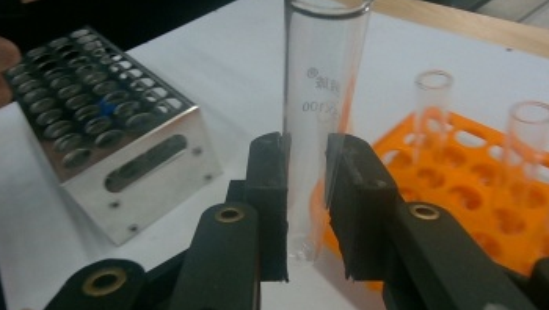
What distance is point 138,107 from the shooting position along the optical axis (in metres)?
0.26

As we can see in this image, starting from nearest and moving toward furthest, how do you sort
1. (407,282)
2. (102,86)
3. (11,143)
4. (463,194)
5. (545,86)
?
(407,282)
(463,194)
(102,86)
(545,86)
(11,143)

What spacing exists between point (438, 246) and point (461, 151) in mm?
170

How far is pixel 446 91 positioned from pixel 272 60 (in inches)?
11.35

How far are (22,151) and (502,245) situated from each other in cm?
43.5

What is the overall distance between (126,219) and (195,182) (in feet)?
0.19

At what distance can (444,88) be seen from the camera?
0.15m

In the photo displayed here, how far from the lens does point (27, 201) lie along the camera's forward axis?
31.2cm

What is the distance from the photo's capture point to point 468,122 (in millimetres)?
223

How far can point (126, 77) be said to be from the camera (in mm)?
290

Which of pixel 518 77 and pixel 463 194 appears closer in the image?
pixel 463 194

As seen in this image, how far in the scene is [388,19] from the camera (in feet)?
1.47

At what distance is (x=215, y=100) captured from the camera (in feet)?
1.23

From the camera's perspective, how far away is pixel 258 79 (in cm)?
39.3

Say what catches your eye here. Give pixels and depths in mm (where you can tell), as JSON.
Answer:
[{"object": "orange rack", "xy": [499, 190], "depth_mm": 185}, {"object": "glass tube", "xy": [319, 119]}]

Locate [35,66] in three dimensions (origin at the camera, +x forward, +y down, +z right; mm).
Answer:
(336, -86, -232)

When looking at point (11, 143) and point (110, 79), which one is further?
point (11, 143)

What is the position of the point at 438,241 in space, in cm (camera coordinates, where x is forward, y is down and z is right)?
(6.4, 1.7, 3.2)
